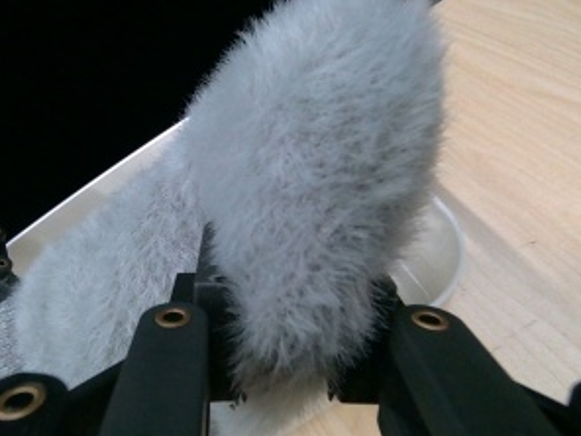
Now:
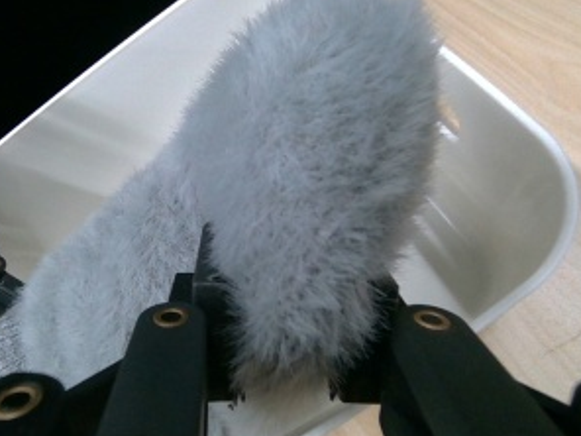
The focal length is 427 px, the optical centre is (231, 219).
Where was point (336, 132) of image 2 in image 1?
moved
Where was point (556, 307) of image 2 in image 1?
[480, 330]
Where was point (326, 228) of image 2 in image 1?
moved
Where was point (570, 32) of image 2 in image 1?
[489, 133]
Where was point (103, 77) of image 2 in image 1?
[149, 154]
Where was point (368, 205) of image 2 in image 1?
moved
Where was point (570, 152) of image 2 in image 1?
[489, 219]
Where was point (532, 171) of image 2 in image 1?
[445, 234]
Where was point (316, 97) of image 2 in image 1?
moved
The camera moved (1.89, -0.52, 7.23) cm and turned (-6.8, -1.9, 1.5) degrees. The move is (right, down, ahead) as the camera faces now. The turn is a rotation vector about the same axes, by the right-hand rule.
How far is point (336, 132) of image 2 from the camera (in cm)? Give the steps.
Match in image 1: it moved, so can't triangulate
Estimated depth: about 7.7 cm
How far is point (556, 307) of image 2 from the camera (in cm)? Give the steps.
Match in image 1: (480, 330)
Lens distortion: small
Without the rotation = (480, 330) rotated by (6.8, 1.9, -1.5) degrees = (496, 272)
Disparity in x = 496 - 556 = -60 px
Pixels from centre = 496 - 231 = 265 px
Depth = (focal length * move right - pixels from centre * move ahead) / disparity = (427 * 1.89 - 265 * 7.23) / (-60) = (807.03 - 1915.95) / (-60) = -1108.92 / (-60) = 18.5 cm
